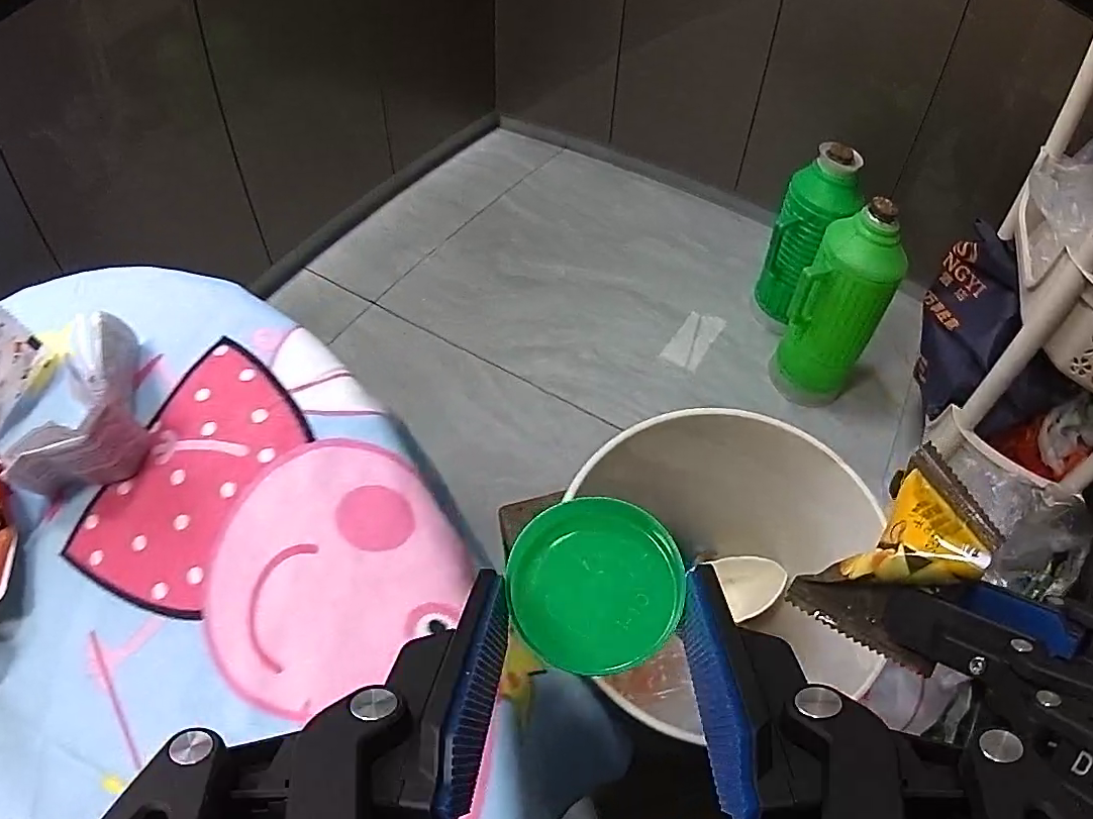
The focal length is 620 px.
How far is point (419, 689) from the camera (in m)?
0.085
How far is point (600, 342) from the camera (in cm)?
102.2
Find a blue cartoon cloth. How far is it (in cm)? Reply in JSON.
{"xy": [228, 589], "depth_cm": 19.0}
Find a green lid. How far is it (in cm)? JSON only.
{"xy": [593, 575], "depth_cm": 12.5}
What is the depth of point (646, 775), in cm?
46.6
